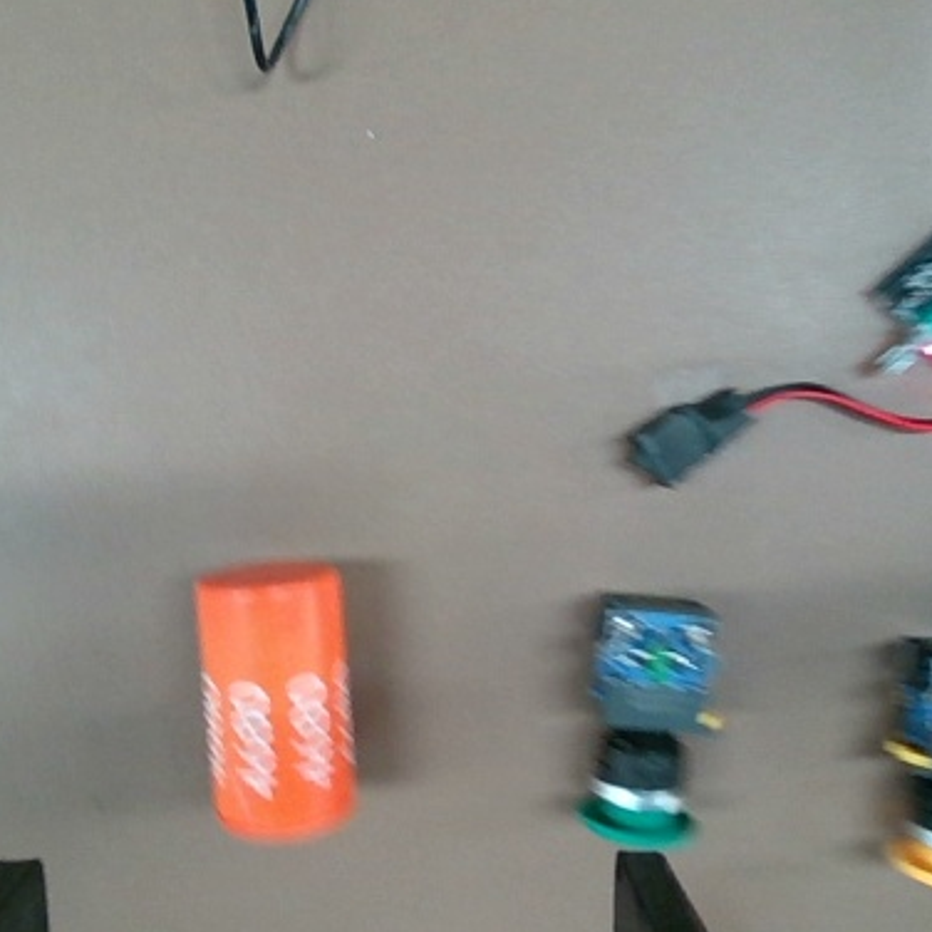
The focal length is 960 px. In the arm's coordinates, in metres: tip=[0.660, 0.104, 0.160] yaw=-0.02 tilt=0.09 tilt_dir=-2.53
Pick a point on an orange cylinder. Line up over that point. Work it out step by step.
Orange cylinder: pixel (271, 620)
Going straight down, the gripper lands at: (404, 623)
Gap right in the picture ≈ -0.038 m
Gap up in the picture ≈ 0.011 m
Picture right, in the arm's axes = (cos(yaw), sin(yaw)) = (cos(-0.02), sin(-0.02)) = (1.000, -0.020)
Picture up, in the arm's axes = (-sin(yaw), cos(yaw)) = (0.020, 1.000)
Move = gap right × picture right + gap up × picture up = -0.038 × (1.000, -0.020) + 0.011 × (0.020, 1.000) = (-0.038, 0.012) m
New position = tip + move = (0.660, 0.104) + (-0.038, 0.012) = (0.622, 0.116) m
Distance to move = √((-0.038)² + 0.012²) = 0.040 m
Lined up before the move (within 0.02 m)? 0.040 ≥ 0.02, so no
